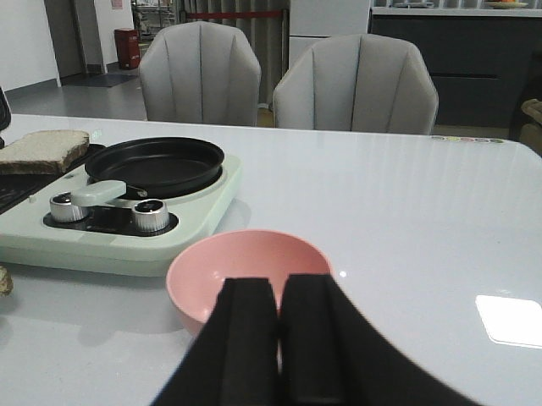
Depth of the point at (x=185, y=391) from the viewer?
About 2.7 in
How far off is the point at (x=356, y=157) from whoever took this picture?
About 29.2 in
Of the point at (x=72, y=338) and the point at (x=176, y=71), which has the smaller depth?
The point at (x=72, y=338)
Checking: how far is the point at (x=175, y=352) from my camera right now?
About 13.2 in
